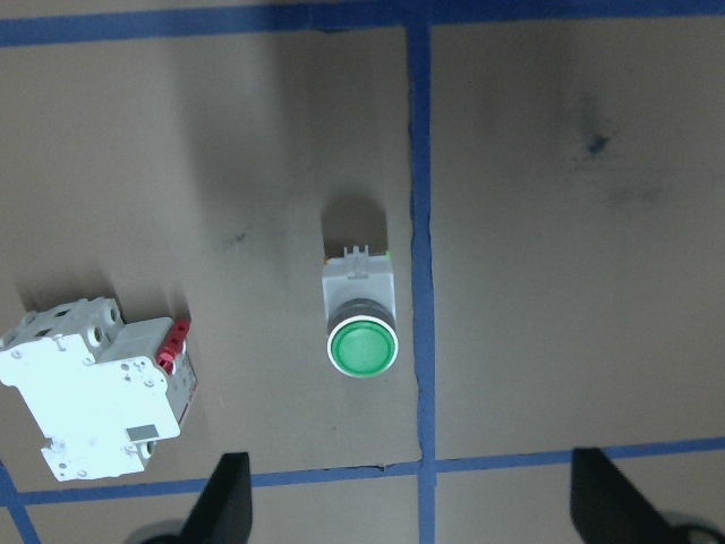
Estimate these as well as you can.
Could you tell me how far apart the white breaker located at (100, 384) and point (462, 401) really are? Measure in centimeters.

17.7 centimeters.

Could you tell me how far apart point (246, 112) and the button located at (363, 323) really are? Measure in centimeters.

10.1 centimeters.

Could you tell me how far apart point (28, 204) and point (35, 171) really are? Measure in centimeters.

1.6 centimeters.

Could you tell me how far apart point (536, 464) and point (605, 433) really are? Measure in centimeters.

4.2 centimeters.

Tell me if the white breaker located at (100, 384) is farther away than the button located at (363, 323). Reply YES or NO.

YES.

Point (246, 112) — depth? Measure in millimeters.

217 millimeters.

